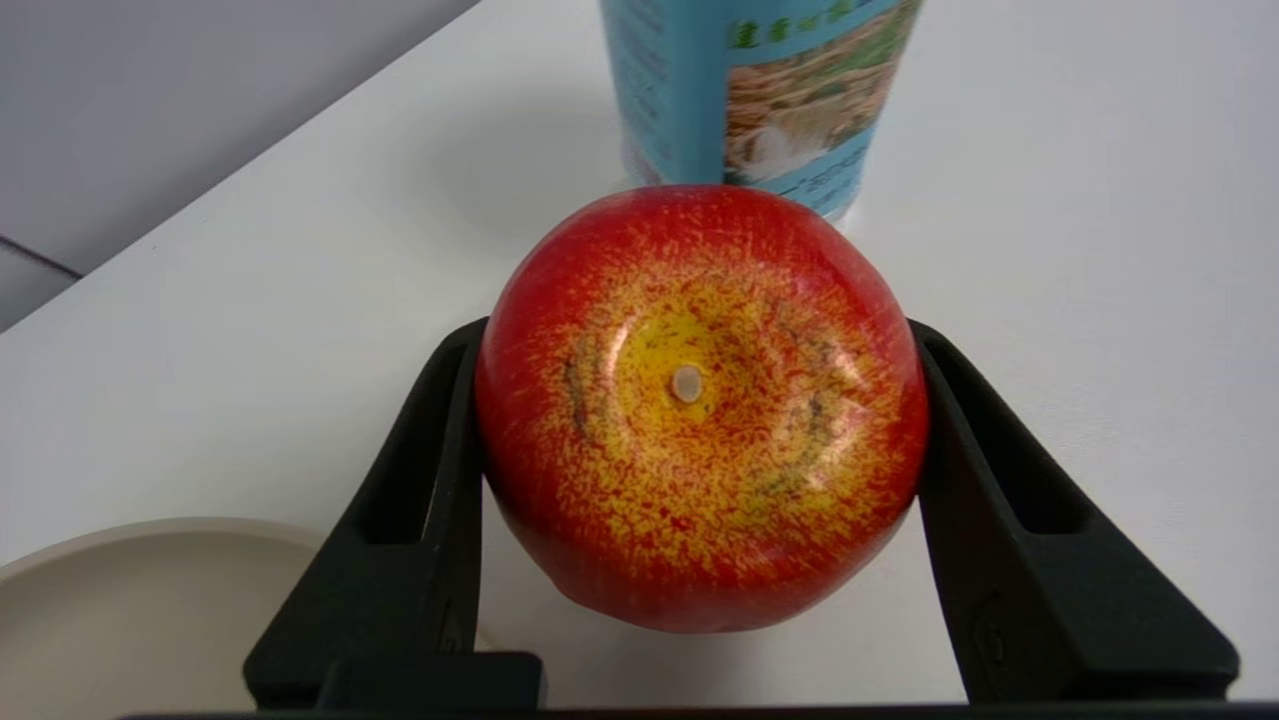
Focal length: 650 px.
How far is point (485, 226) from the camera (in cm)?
20.7
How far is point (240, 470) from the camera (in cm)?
18.6
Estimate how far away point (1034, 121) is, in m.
0.204
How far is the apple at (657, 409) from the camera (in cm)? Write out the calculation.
Physical span ≈ 6.5 cm
Opposite edges: (476, 409), (926, 409)
Span in the image = 926 − 476 = 450 px
Distance = focal length × physical span ÷ span in the image = 650 × 6.5 ÷ 450 = 9.4 cm
